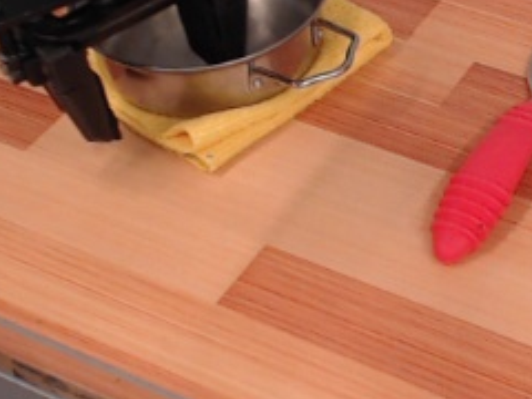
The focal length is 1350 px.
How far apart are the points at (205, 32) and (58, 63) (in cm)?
7.0
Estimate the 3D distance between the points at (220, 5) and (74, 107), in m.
0.06
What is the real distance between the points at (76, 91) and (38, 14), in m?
0.03
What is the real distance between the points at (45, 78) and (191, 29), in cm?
7.2
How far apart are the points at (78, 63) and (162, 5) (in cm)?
4.0
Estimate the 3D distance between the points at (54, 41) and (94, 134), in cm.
4.4
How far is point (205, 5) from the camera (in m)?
0.49
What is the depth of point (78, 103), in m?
0.47
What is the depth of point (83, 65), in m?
0.46
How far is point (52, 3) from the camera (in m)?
0.44
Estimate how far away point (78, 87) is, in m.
0.47
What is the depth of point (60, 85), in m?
0.46
